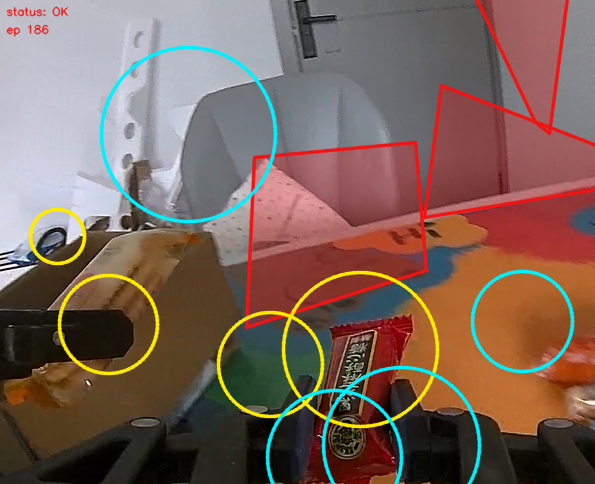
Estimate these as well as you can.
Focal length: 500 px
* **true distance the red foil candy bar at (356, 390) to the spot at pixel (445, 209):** 0.5 m
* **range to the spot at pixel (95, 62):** 1.8 m
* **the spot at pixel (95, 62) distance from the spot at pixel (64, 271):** 1.7 m
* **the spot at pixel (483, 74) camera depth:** 1.9 m
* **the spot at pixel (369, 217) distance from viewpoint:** 1.1 m
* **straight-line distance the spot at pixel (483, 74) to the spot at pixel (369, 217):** 1.2 m
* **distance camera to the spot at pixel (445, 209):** 0.6 m
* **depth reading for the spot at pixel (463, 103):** 1.9 m
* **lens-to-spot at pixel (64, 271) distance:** 0.4 m
